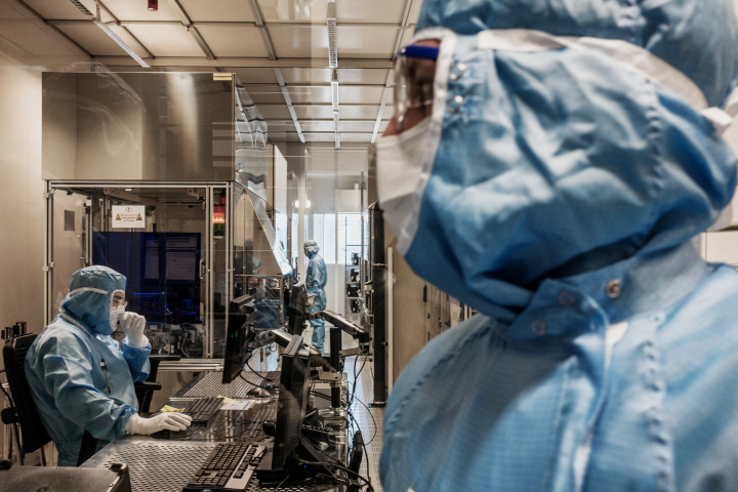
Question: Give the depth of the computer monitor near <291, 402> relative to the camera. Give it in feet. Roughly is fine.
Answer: about 5 feet

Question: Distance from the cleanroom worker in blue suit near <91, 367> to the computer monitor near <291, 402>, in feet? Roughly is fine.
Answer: about 4 feet

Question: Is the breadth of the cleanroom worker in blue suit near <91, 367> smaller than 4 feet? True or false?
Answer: true

